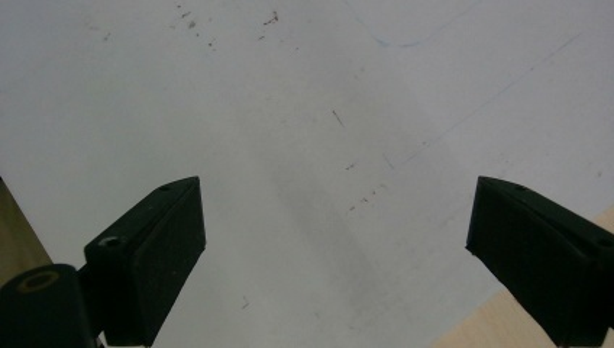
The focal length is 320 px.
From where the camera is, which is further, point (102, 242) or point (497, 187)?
point (497, 187)

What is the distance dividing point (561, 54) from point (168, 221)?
32.7 cm

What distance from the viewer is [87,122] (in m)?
0.24

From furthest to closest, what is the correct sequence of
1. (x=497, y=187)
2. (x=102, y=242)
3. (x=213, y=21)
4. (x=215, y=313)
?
(x=213, y=21), (x=215, y=313), (x=497, y=187), (x=102, y=242)

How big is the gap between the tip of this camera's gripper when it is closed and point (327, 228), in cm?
13.0

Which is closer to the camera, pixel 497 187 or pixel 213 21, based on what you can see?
pixel 497 187

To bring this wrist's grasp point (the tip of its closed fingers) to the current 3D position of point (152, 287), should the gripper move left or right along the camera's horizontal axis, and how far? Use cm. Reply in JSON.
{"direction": "left", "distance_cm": 4.2}

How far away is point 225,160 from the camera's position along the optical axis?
0.24m

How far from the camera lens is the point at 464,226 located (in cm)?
24.2

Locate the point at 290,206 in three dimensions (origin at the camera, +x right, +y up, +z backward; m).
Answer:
(-0.012, -0.024, -0.238)

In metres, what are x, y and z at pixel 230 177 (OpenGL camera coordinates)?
(-0.057, -0.002, -0.239)

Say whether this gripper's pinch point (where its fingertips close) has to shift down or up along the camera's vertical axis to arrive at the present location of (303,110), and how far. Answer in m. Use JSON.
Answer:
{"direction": "up", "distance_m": 0.058}

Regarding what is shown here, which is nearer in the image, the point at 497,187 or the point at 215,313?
the point at 497,187

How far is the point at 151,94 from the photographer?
243 mm

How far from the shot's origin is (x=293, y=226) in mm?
237

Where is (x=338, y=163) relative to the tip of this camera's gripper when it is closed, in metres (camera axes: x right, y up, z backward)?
(0.016, 0.017, -0.131)

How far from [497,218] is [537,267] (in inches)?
0.63

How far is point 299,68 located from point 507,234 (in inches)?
8.04

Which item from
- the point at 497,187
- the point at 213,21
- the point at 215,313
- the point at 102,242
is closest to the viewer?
the point at 102,242

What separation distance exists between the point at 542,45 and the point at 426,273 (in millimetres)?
212

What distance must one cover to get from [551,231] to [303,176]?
18.2cm

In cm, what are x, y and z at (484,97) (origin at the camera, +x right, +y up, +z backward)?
(14.5, 6.2, -25.3)

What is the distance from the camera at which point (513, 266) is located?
79 mm

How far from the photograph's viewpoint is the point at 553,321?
6.8 centimetres

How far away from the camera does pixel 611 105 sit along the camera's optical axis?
0.843 ft

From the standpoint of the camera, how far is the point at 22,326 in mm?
49

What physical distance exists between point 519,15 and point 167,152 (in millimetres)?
309
